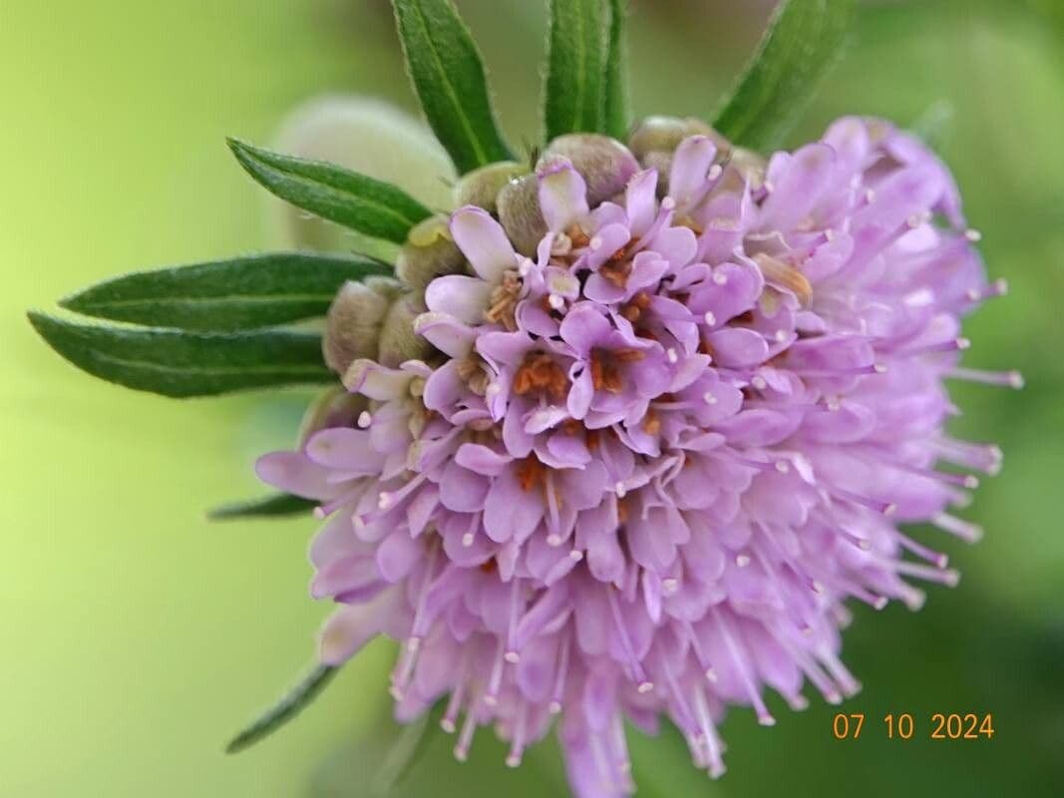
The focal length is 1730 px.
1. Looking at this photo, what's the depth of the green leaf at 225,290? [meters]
I'd say 0.076 meters.
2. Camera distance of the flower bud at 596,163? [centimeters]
Close to 7.4 centimeters.
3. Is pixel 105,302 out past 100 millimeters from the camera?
no
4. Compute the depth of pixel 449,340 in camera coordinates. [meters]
Estimated at 0.072 meters.
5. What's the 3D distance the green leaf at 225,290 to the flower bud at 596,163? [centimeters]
Roughly 1.7 centimeters.
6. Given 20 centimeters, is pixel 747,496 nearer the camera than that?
yes
